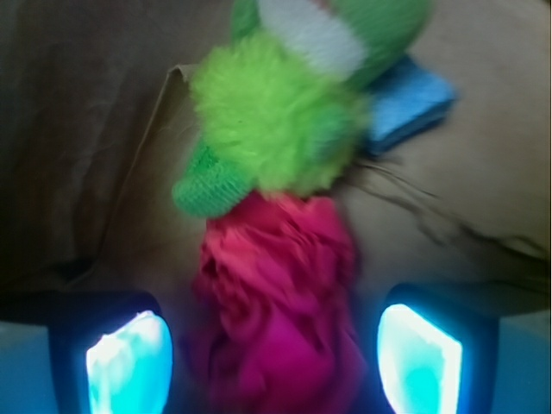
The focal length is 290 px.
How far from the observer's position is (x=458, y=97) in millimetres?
93

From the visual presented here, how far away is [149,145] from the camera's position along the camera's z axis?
4.27 inches

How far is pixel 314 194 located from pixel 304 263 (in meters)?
0.018

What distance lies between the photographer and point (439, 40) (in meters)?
0.094

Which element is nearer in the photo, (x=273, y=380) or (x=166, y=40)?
(x=273, y=380)

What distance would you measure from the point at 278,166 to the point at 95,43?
0.284 ft

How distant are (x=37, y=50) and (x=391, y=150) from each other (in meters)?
0.119

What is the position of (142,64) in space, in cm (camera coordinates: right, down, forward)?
(-4.7, -5.7, 10.7)

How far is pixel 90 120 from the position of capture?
104 millimetres

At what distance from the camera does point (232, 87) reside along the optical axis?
0.064 meters

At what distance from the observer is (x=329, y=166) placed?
0.222 feet

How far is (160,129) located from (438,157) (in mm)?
99

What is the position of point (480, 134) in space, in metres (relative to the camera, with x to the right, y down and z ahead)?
(0.074, -0.026, 0.091)

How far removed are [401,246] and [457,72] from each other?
6.4cm

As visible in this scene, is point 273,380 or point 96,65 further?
point 96,65

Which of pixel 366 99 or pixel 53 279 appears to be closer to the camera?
pixel 366 99

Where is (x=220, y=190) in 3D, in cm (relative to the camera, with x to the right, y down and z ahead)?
(-1.0, -0.5, 6.9)

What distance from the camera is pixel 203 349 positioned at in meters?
0.072

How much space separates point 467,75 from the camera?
0.092 meters

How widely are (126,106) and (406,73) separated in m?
0.099

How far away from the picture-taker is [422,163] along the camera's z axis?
0.310 ft
